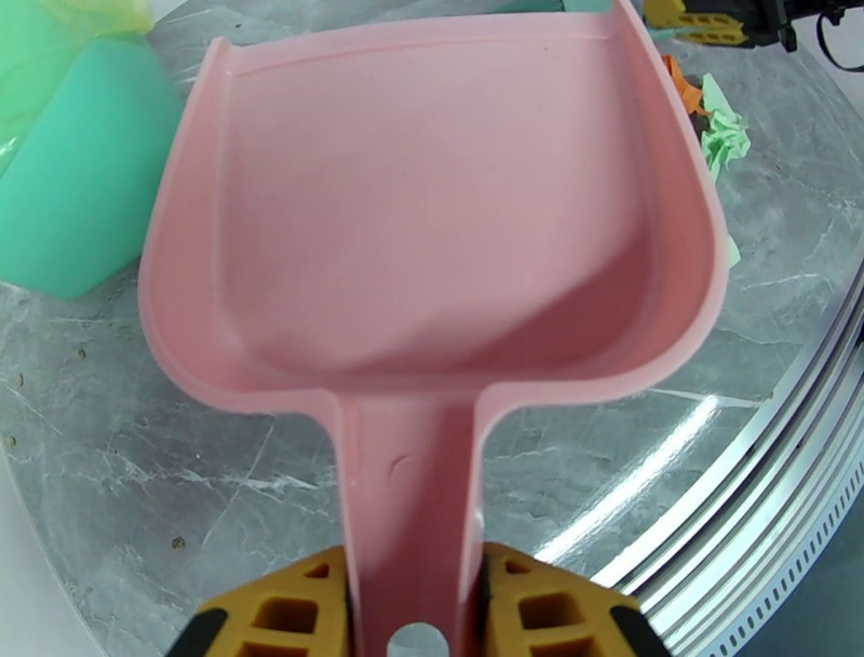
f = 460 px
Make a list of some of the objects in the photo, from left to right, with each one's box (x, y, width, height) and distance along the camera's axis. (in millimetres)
teal plastic bin: [0, 37, 183, 261], 198 mm
orange crumpled paper: [662, 55, 45, 61], 286 mm
green crumpled paper: [701, 73, 50, 109], 289 mm

